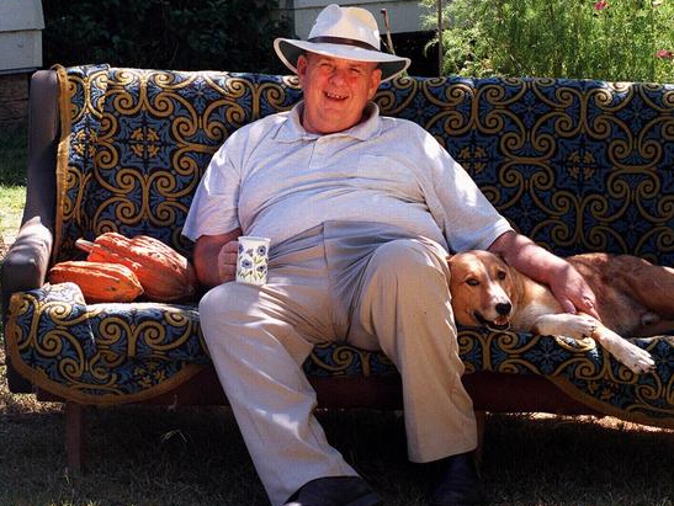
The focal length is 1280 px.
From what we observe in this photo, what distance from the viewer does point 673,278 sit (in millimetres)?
4857

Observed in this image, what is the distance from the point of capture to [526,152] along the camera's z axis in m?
5.19

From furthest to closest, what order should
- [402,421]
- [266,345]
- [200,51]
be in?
[200,51], [402,421], [266,345]

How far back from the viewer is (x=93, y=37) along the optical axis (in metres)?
9.00

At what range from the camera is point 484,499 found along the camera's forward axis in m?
4.16

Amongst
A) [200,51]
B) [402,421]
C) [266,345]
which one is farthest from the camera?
[200,51]

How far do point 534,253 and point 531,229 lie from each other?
0.58m

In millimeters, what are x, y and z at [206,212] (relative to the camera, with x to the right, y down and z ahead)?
(-485, -151, 4768)

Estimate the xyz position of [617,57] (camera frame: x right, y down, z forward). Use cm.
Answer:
(155, -108, 706)

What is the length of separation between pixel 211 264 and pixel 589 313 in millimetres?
1366

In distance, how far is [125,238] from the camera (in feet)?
15.8

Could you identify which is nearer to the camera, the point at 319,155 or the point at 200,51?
the point at 319,155

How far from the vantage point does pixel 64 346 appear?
4204 millimetres

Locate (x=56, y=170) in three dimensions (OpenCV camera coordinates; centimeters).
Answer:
(-108, -32, 495)

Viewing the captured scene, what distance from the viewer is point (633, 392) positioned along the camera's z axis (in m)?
4.19

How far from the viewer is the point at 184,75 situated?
5248mm

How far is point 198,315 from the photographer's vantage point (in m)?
4.21

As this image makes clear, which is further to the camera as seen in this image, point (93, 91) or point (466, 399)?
point (93, 91)

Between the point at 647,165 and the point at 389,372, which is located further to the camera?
the point at 647,165

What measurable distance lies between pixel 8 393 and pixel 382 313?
76.5 inches

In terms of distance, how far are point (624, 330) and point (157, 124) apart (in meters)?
1.99

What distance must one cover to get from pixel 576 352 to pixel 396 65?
1.42m

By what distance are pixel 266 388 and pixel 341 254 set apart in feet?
2.14
